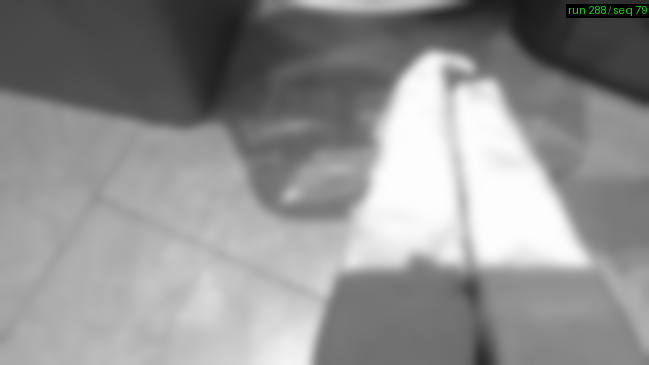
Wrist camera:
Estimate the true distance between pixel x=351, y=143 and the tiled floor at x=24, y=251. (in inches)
15 inches

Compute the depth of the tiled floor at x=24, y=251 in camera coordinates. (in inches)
31 inches

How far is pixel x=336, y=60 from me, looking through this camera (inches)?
35 inches

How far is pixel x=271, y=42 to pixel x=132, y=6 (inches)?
12 inches

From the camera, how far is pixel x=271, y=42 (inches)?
35 inches

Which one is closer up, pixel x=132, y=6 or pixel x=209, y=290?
pixel x=132, y=6

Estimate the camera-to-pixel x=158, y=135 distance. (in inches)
33 inches

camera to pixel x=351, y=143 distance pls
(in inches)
33 inches

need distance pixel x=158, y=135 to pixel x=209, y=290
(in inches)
8 inches

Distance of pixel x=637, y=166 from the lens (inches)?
32 inches

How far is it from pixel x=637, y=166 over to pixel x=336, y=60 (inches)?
16 inches

